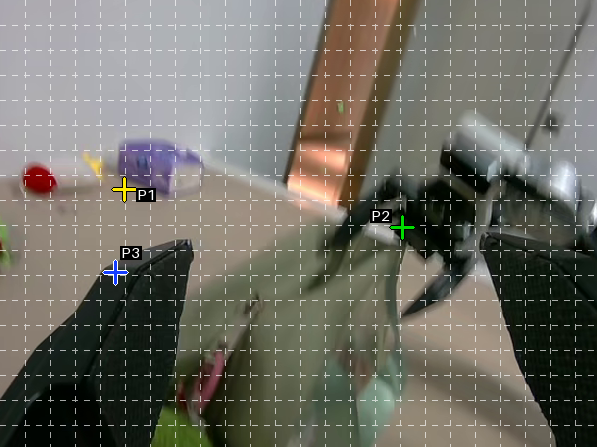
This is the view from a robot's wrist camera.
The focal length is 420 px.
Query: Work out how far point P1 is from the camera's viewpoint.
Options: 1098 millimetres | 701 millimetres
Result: 701 millimetres
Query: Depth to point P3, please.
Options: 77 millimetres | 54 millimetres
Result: 77 millimetres
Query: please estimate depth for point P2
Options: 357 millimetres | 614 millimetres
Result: 357 millimetres
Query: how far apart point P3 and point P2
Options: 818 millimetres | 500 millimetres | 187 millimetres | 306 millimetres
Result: 306 millimetres
